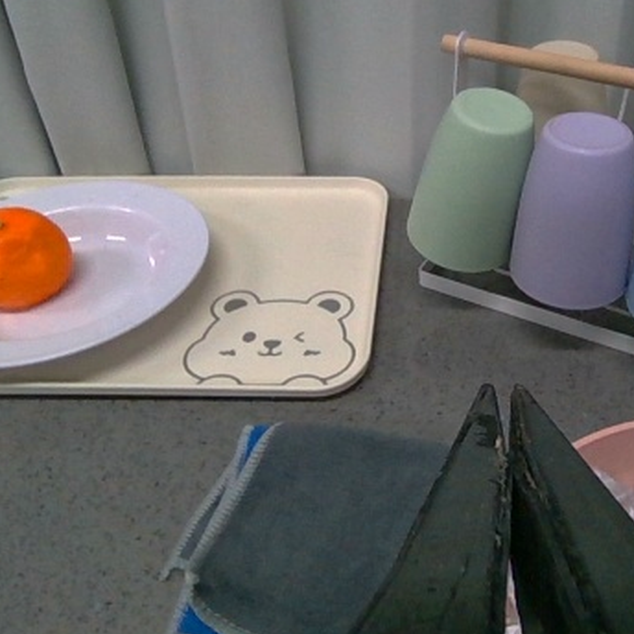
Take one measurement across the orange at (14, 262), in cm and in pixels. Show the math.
Real size ≈ 7.5 cm
Edge pixels: (4, 209), (24, 310)
Apparent size = √((24 − 4)² + (310 − 209)²) = 103 px
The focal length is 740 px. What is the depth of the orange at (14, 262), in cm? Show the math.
Depth = focal length × real size ÷ apparent size = 740 × 7.5 ÷ 103 = 53.9 cm
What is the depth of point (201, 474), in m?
0.419
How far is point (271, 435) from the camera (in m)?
0.412
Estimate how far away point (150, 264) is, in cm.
58.4
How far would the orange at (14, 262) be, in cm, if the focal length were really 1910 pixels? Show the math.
Depth = focal length × real size ÷ apparent size = 1910 × 7.5 ÷ 103 = 139.1 cm
